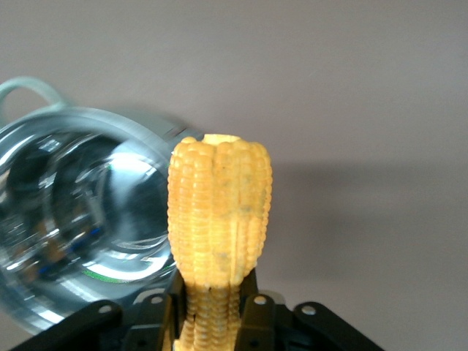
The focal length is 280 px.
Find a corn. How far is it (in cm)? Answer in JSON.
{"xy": [220, 173], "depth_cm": 12.0}
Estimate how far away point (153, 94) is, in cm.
35.8
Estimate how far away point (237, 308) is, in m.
0.135
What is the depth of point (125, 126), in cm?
25.4
